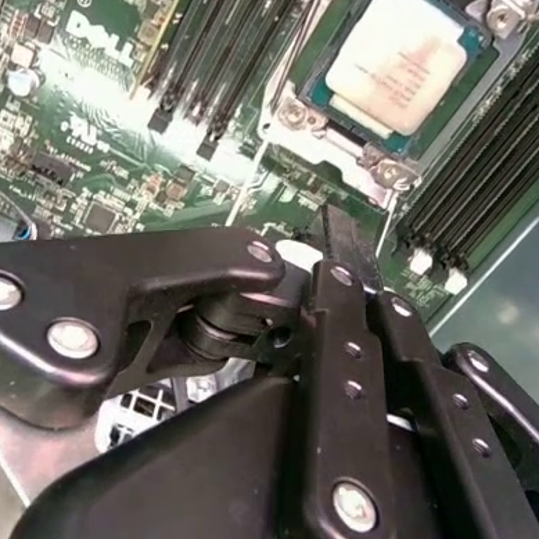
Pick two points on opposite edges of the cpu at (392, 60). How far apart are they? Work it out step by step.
Physical size ≈ 4.3 cm
Edges: (351, 32), (442, 95)
Size in pixels = √((442 - 351)² + (95 - 32)²) = 111 px
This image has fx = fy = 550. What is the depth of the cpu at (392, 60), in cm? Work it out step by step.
Distance from the camera = focal length · physical size / size in pixels = 550 · 4.3 / 111 = 21.3 cm
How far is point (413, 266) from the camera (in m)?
0.24
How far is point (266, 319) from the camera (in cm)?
11.2
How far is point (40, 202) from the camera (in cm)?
24.2
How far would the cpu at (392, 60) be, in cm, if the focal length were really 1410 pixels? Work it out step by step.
Distance from the camera = focal length · physical size / size in pixels = 1410 · 4.3 / 111 = 54.6 cm
